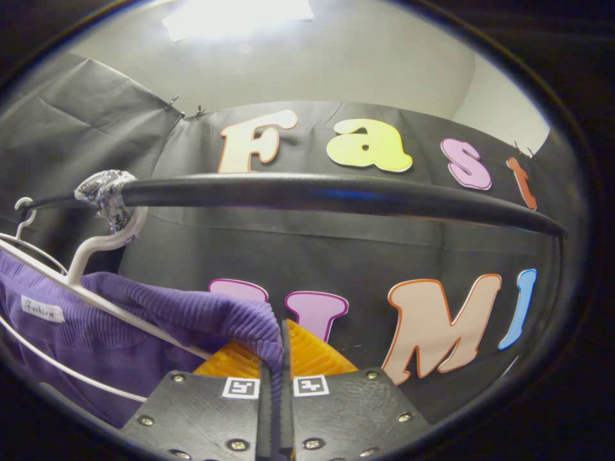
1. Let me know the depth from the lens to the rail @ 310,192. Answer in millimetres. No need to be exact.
About 79mm.
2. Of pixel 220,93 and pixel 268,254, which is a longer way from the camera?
The farther one is pixel 220,93.
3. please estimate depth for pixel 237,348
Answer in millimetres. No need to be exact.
It's roughly 92mm from the lens.
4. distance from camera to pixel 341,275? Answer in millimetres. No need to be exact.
About 399mm from the camera.
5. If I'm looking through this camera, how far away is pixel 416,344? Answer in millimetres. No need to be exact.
Depth: 316mm.
